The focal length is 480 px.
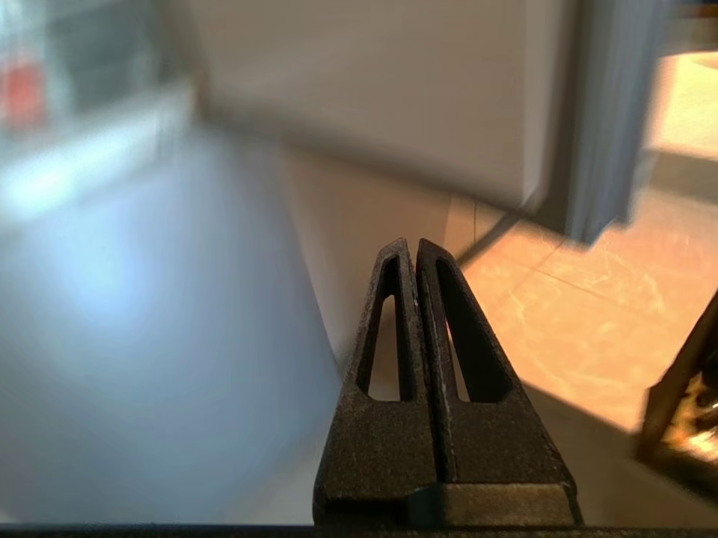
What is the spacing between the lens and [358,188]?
1078mm

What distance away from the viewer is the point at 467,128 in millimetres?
394

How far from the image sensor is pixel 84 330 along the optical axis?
71.4 centimetres

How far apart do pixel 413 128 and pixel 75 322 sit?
0.560m

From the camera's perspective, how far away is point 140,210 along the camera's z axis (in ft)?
2.308

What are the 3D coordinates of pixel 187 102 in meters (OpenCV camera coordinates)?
(-0.265, -0.257, 0.759)

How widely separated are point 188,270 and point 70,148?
0.236 meters

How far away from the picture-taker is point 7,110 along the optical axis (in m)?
0.673

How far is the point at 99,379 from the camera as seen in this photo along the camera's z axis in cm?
76.0

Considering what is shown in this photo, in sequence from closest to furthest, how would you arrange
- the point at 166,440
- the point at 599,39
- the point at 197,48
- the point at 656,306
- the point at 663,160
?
the point at 599,39 → the point at 663,160 → the point at 197,48 → the point at 166,440 → the point at 656,306

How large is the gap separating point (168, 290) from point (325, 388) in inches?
20.29

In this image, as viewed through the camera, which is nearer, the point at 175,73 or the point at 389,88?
the point at 389,88

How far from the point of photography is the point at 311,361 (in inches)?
43.08

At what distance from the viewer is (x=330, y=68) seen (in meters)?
0.470

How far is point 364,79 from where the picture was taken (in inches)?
17.56

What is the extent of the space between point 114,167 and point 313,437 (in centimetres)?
79.2

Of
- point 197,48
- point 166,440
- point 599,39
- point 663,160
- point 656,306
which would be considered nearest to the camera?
point 599,39

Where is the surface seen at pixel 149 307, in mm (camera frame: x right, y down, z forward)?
(-329, 60, 772)

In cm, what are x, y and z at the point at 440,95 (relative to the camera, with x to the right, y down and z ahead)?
(6.6, -14.2, 39.5)

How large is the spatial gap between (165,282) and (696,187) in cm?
70.2

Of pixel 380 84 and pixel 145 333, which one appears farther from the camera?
pixel 145 333

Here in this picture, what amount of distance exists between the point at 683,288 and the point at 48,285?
1.546 m

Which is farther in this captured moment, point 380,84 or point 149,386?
point 149,386
